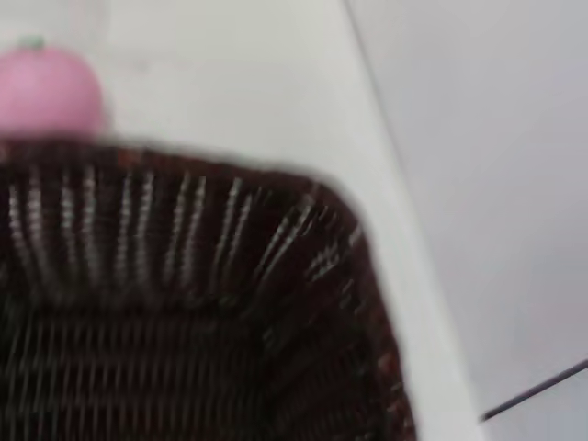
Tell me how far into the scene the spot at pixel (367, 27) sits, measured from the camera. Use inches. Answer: about 20.4 in
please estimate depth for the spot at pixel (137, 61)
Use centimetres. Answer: about 42.0 cm
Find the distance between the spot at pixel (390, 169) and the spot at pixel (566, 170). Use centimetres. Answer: about 15.9 cm
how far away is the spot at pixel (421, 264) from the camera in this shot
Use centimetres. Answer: about 40.8 cm
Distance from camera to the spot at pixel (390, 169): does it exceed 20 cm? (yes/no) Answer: yes
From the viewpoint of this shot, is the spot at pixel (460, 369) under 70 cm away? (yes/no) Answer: yes
